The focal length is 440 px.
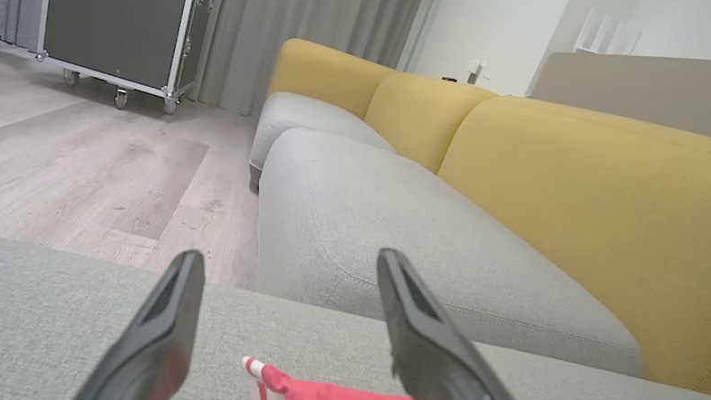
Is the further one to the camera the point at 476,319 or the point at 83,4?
the point at 83,4

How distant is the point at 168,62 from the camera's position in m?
2.262

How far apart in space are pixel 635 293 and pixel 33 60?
133.83 inches

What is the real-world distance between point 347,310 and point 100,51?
2266mm

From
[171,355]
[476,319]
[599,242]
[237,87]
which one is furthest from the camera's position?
[237,87]

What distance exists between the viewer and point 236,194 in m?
1.701

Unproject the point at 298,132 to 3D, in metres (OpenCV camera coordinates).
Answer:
(-0.188, -0.217, 1.433)

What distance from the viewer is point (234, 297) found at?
363 millimetres

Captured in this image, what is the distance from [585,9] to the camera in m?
1.845

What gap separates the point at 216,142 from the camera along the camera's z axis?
7.654 ft

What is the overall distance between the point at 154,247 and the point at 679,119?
139.0 cm

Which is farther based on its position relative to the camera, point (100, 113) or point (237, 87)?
point (237, 87)

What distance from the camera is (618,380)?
1.585 feet

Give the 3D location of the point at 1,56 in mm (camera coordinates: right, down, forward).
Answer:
(-2233, -927, 2512)

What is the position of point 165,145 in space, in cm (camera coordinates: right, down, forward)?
(-88.4, -25.9, 196.8)

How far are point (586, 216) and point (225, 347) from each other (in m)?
0.909

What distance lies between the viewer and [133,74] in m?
2.238

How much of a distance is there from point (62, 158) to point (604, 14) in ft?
6.819

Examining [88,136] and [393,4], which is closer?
[88,136]

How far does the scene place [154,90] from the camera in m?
2.283

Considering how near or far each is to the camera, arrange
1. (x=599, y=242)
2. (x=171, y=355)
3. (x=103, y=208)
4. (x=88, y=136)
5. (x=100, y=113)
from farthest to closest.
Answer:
(x=100, y=113) > (x=88, y=136) > (x=103, y=208) > (x=599, y=242) > (x=171, y=355)

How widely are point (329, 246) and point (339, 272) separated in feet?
0.198

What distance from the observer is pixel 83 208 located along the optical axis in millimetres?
1128
